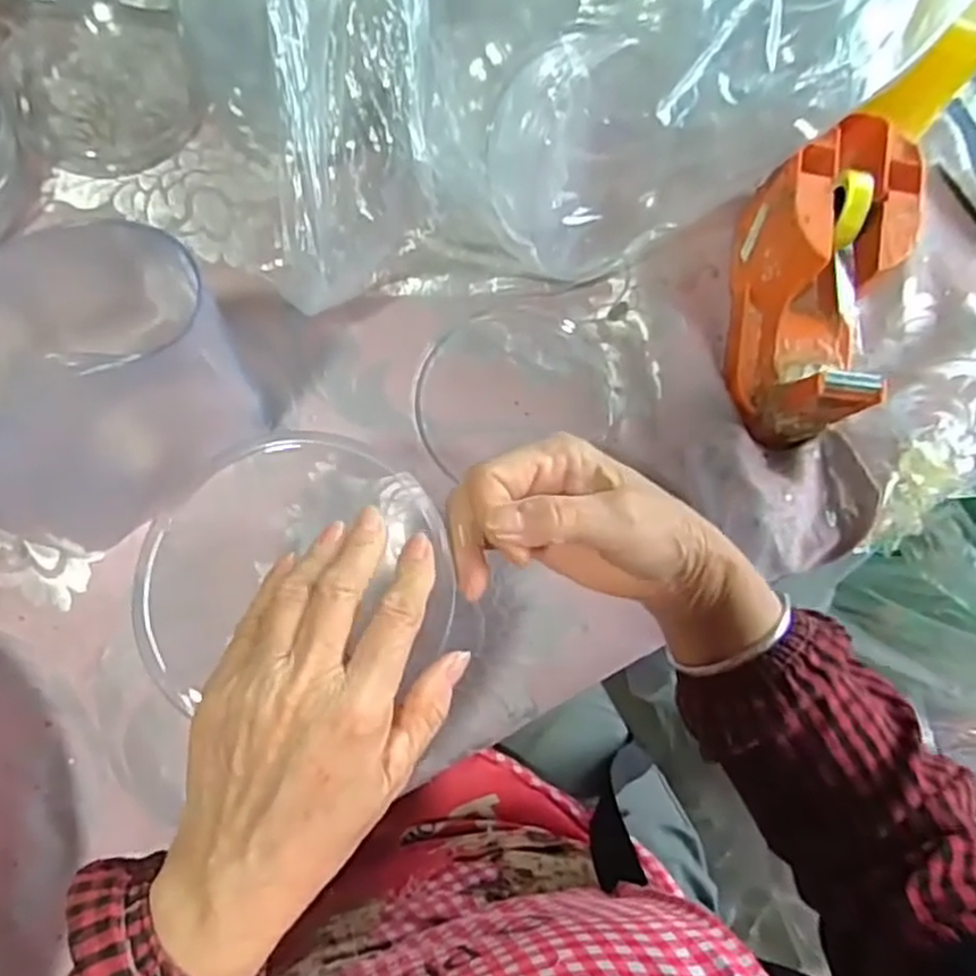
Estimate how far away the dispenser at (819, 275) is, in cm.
44.6
